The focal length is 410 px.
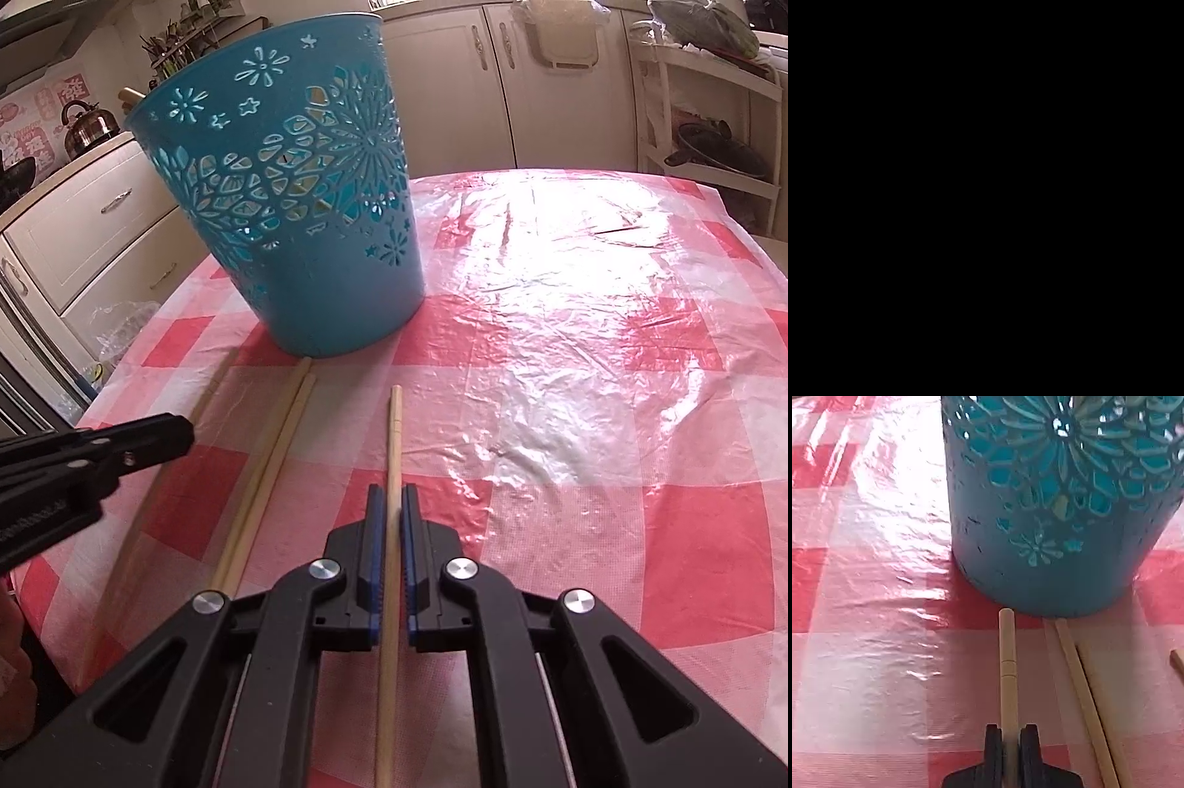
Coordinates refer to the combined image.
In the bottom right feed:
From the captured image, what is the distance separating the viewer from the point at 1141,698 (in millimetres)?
166

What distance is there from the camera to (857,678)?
0.161 m

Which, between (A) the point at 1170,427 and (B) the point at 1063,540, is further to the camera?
(B) the point at 1063,540

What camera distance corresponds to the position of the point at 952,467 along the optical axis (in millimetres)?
160

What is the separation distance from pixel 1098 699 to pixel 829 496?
19.5 centimetres

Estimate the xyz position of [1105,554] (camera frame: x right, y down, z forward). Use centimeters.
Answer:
(4.7, -1.6, 15.7)

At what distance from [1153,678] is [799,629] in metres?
0.167

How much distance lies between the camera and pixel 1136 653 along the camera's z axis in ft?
0.595

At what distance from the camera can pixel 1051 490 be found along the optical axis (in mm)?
133

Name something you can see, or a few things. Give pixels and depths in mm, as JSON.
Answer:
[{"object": "bin", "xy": [1086, 431], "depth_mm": 111}]

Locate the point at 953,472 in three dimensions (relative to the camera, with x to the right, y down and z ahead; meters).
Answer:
(-0.015, -0.050, 0.163)

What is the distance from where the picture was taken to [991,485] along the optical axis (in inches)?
5.69

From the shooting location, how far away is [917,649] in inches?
6.81

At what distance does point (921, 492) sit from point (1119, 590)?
5.25 inches

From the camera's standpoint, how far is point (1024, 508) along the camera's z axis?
144 mm

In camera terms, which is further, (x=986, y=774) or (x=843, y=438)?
(x=843, y=438)

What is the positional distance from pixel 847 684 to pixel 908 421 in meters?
0.231

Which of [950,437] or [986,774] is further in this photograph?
[950,437]
